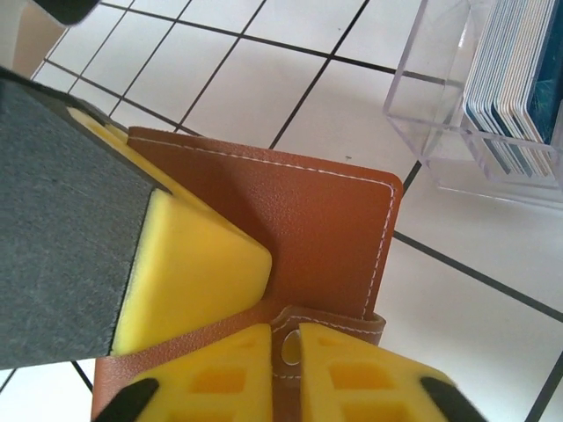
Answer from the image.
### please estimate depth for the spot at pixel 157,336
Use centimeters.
approx. 7.2 cm

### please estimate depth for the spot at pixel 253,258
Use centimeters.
approx. 8.8 cm

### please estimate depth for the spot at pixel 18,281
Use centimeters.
approx. 6.3 cm

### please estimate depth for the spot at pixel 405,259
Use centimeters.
approx. 19.1 cm

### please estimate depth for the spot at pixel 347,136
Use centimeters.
approx. 23.2 cm

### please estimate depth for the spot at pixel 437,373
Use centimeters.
approx. 6.5 cm

